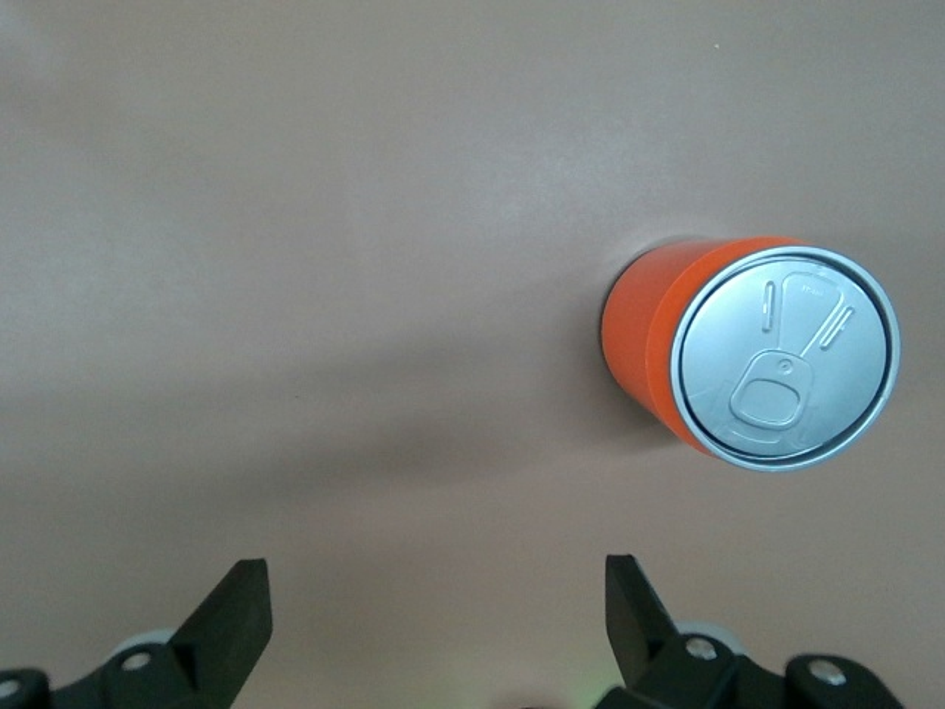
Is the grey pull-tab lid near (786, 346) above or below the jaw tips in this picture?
above
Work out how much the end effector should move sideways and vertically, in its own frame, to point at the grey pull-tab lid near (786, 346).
right: 24 centimetres; up: 4 centimetres
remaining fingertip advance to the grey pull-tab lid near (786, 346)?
25 centimetres
